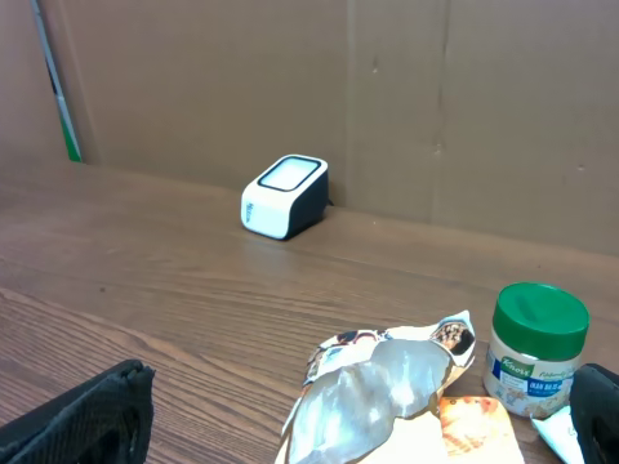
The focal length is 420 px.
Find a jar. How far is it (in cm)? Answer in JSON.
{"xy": [539, 340], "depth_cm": 28.5}
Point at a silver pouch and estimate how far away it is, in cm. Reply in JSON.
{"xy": [388, 388], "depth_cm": 28.6}
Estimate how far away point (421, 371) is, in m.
0.291
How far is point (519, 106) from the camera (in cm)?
54.6
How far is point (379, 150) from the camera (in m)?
0.645
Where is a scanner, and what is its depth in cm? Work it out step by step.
Location: (286, 197)
Edge pixels: (241, 197), (328, 197)
Apparent size = 328 − 241 = 87 px
Real size ≈ 12.4 cm
Depth = focal length × real size / apparent size = 420 × 12.4 / 87 = 59.9 cm
